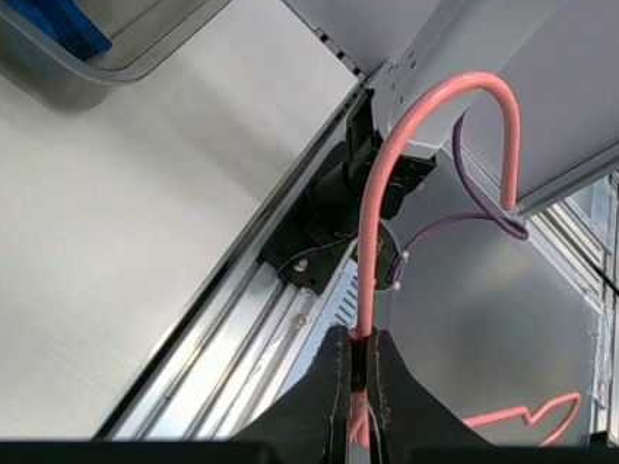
the depth at the point at (305, 159)? Roughly is fine.
25 in
So how far away from us is the point at (44, 270) in this picture? Roughly is fine.
16 in
For this photo, is the point at (337, 372) or the point at (565, 416) closer to the camera?
The point at (337, 372)
Does the camera see the point at (448, 272) at a greater distance than the point at (285, 310)? Reply YES or NO.
YES
Compute the depth of the point at (215, 365) in camera coordinates. Roughly is fine.
18 in
